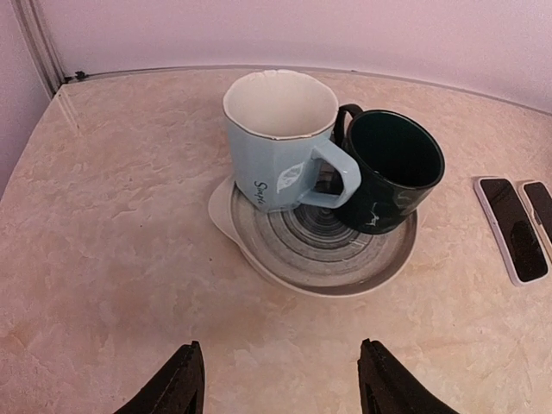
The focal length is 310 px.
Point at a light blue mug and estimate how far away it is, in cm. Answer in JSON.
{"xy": [276, 138], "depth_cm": 18.9}
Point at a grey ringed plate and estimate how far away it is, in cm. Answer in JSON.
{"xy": [345, 267], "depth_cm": 26.6}
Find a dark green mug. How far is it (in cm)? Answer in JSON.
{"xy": [392, 168], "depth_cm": 28.9}
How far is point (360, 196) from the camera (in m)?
0.24
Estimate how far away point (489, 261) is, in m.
0.29
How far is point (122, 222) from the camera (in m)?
0.28
